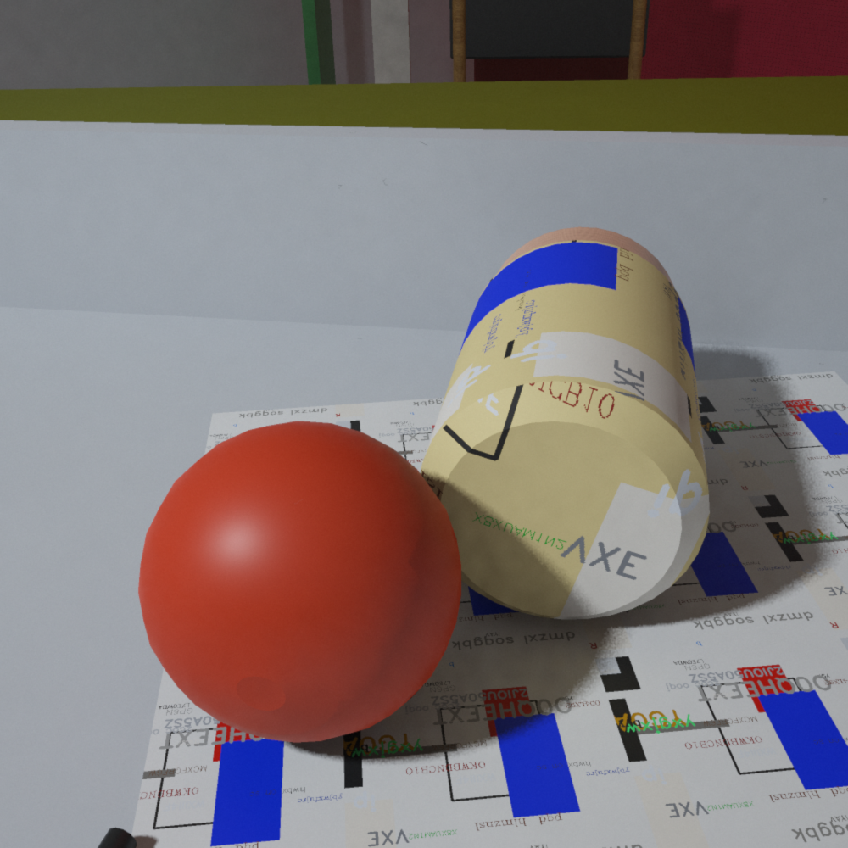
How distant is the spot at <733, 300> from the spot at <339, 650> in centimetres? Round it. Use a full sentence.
Measured in 3D, the distance from the spot at <339, 650> to the spot at <733, 300> is 23 centimetres.

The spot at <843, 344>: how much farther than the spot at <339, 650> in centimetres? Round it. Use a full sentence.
How much farther the spot at <843, 344> is than the spot at <339, 650> from the camera: 18 centimetres.

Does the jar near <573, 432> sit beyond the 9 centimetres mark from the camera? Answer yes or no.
yes

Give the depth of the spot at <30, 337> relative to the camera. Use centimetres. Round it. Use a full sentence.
Seen from the camera, the spot at <30, 337> lies at a depth of 38 centimetres.

